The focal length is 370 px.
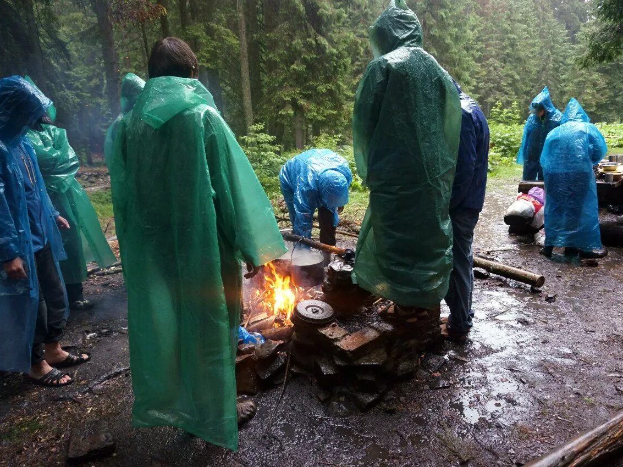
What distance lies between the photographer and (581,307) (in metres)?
4.36

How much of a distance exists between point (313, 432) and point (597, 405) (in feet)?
6.99

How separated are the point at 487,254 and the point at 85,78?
28.0 metres

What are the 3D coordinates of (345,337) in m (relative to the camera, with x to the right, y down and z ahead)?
(0.27, 0.85, 3.06)

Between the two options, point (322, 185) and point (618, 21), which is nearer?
point (322, 185)

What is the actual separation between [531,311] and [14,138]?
539 cm

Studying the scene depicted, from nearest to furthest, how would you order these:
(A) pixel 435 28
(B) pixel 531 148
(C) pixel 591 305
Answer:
(C) pixel 591 305 < (B) pixel 531 148 < (A) pixel 435 28

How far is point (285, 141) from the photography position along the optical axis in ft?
63.2

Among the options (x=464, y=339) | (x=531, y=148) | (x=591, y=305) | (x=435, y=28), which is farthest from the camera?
(x=435, y=28)

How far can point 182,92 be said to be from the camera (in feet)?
6.79

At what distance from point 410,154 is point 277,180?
281 inches

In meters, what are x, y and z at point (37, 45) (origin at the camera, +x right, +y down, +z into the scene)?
(-7.66, -5.25, 10.29)

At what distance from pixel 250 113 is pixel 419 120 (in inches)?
450

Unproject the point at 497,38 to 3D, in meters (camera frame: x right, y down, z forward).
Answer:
(14.63, -15.32, 29.63)

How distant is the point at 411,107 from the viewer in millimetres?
2764

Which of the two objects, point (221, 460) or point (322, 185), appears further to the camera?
point (322, 185)

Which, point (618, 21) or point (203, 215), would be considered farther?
point (618, 21)

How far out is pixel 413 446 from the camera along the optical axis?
8.29 feet

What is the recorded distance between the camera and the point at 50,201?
3.98m

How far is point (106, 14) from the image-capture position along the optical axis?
8.66 m

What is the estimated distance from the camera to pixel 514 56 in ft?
97.9

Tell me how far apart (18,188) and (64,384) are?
1741 millimetres

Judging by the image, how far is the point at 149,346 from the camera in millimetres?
2261
